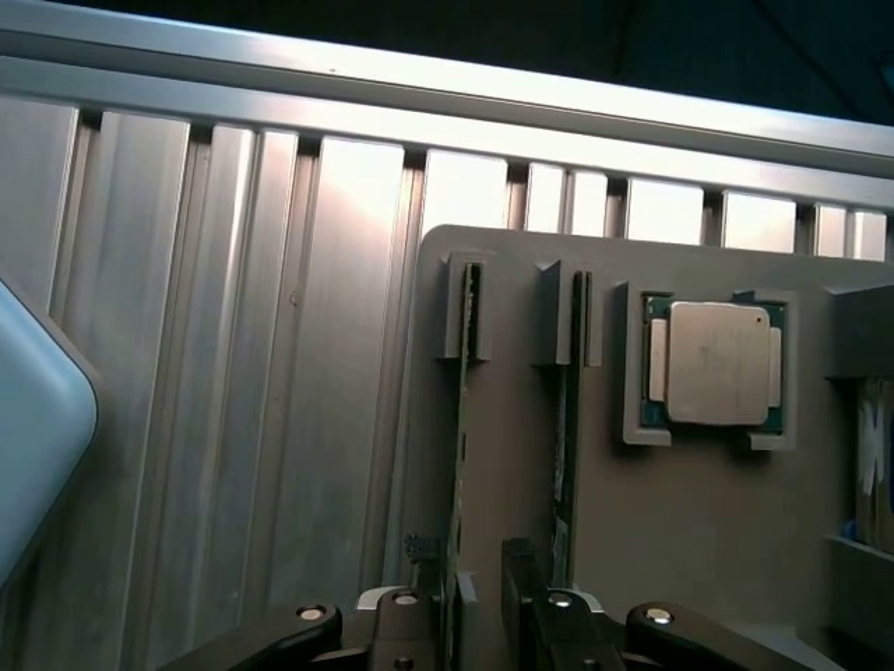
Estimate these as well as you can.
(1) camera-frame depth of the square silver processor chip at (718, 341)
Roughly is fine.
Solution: 0.19 m
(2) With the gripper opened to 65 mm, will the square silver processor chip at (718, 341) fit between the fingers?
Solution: yes
